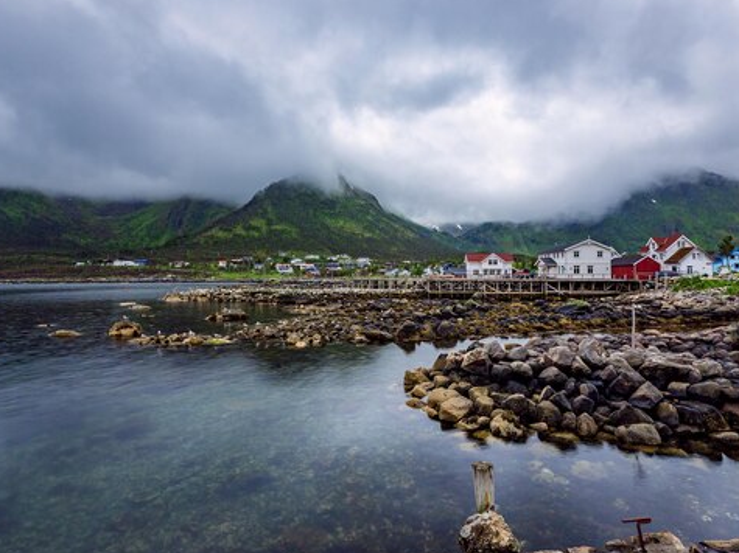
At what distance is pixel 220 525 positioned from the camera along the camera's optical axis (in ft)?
41.8

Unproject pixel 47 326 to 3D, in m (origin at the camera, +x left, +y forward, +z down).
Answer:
(39.29, 56.29, 6.23)

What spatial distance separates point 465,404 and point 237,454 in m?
9.98

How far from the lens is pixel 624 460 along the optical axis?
599 inches

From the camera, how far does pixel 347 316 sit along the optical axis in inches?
2286

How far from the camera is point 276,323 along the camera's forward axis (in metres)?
53.4

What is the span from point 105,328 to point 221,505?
1924 inches

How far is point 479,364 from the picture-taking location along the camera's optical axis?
22832 mm

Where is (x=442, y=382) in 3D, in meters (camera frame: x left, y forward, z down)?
(-3.99, 23.63, 5.78)

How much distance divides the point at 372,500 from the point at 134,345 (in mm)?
35558

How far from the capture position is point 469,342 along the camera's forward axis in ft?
133

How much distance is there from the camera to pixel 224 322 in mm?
59159

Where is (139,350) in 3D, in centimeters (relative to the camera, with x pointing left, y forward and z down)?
(1991, 3956, 646)

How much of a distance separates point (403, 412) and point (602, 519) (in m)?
10.8

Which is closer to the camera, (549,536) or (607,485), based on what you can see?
(549,536)

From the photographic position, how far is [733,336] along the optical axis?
2470cm

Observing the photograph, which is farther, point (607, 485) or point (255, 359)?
point (255, 359)

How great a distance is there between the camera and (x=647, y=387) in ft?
59.8

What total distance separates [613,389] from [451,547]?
460 inches

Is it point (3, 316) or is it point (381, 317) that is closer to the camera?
point (381, 317)

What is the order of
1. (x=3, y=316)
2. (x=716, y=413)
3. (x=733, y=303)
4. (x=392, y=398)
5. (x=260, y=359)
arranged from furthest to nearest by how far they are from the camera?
(x=3, y=316) → (x=733, y=303) → (x=260, y=359) → (x=392, y=398) → (x=716, y=413)

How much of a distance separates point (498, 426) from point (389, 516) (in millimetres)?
6992

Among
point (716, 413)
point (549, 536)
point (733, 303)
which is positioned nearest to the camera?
point (549, 536)
